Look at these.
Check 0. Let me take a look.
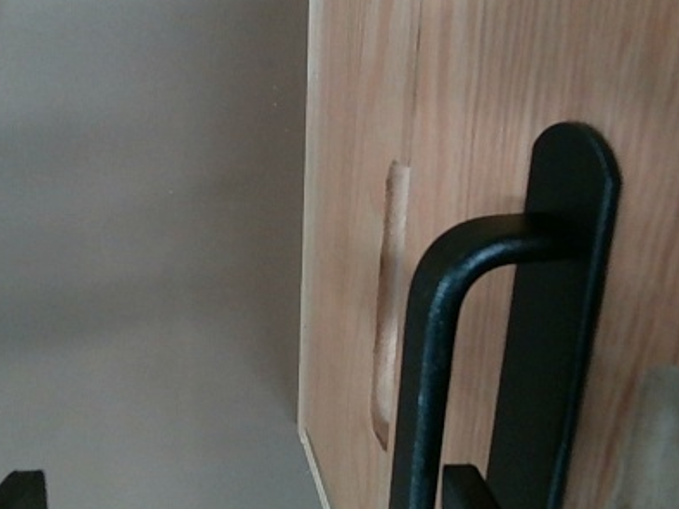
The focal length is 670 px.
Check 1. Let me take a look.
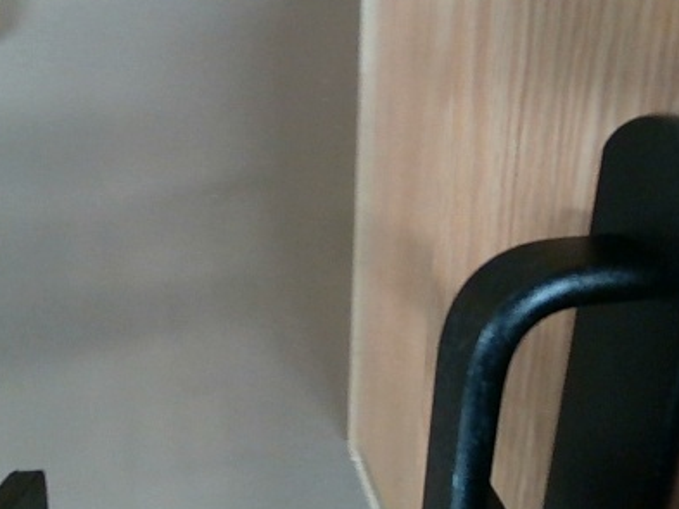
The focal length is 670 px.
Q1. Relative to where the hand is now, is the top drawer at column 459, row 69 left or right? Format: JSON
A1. {"result": "right"}

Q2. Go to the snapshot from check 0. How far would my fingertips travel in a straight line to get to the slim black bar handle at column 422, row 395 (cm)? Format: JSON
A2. {"result_cm": 4.6}

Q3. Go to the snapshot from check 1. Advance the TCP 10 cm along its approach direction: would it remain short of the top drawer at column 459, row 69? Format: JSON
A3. {"result": false}

